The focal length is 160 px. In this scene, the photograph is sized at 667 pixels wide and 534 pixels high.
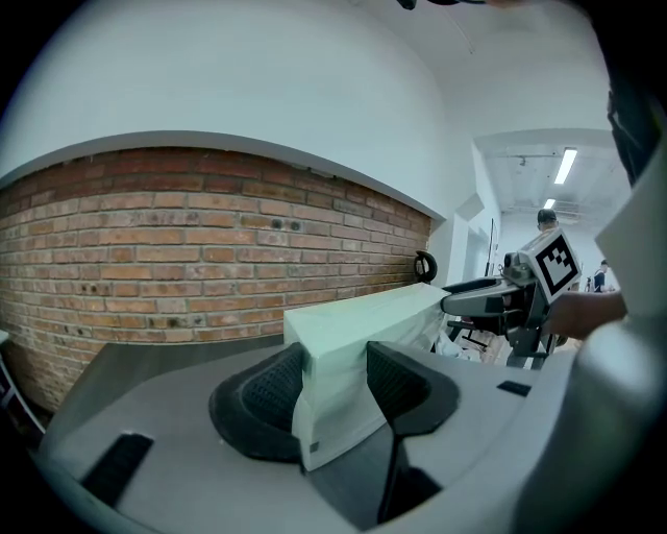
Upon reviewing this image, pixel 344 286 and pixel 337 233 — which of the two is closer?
pixel 337 233

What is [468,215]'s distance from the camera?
1.063 m

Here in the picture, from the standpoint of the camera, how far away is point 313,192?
60.1 cm

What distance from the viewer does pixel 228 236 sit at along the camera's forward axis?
466mm

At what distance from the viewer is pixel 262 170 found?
18.96 inches

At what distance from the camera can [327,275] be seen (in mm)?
700

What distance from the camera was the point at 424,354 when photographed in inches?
2.87

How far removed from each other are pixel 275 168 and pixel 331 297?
593 millimetres

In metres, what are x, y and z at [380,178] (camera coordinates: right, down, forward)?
(0.192, -0.364, 0.604)

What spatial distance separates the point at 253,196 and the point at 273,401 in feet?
1.908

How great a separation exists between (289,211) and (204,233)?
30.5 cm

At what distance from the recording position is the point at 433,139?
2.639 ft

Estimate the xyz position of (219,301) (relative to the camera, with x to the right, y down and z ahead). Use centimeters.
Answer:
(-40.8, 13.1, 47.4)

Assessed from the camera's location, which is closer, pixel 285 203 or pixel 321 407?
pixel 321 407

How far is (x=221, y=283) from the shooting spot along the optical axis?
0.472 m

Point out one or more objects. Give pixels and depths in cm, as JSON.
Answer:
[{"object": "box", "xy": [338, 356], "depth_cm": 9.1}]

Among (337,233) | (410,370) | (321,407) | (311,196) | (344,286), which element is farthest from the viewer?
(344,286)

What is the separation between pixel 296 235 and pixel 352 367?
555 mm
